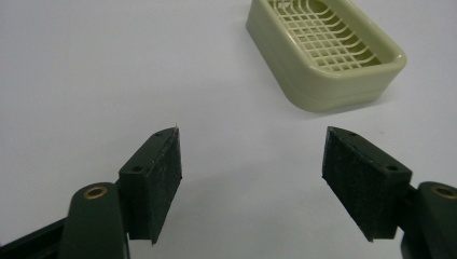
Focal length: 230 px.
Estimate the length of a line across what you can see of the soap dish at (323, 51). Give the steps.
True span ≈ 10.3 cm
Edge pixels: (262, 56), (405, 56)
Span in pixels = 405 − 262 = 143 px
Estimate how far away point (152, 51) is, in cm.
18.6
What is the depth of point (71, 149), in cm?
13.4
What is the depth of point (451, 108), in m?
0.188
